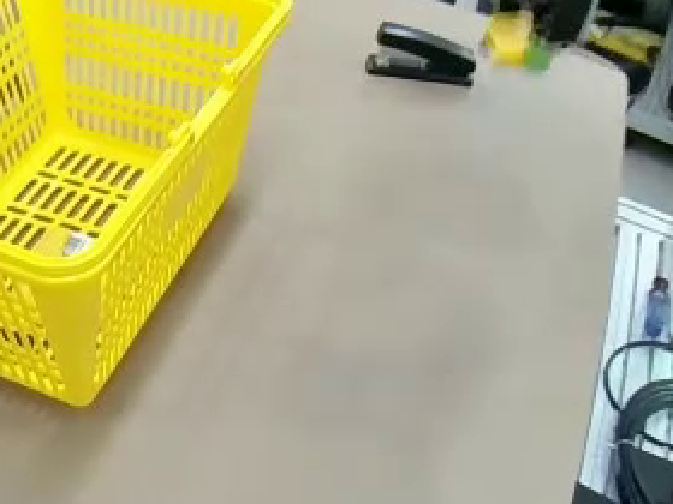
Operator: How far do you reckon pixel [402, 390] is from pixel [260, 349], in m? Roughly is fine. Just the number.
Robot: 0.11
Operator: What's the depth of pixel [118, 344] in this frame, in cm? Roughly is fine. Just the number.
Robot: 61
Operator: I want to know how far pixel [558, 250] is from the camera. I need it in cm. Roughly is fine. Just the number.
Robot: 80
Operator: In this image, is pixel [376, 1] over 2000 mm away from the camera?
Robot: No
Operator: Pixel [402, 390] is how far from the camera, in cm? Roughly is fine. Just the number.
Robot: 66
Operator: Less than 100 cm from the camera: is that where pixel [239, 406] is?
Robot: Yes
